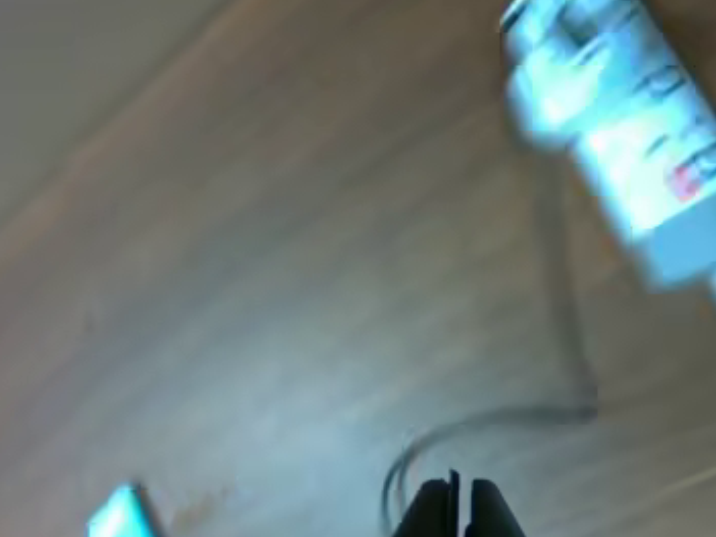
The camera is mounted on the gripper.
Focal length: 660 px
> Which object has the greater depth, point 388,3 or point 539,37?
Looks like point 388,3.
> Is the gap between the camera and point 360,505 smaller than 30 centimeters? (Y/N)
N
> Along the viewing direction, how far away is point 496,274, in centimeters? A rough figure will do.
41 centimeters, roughly.
> Taking 16 centimeters as the threshold, is point 594,237 beyond it from the camera? (Y/N)
Y
> Guess how far point 347,527 is from the lens. [centimeters] A rough figure will do.
Looks like 45 centimeters.
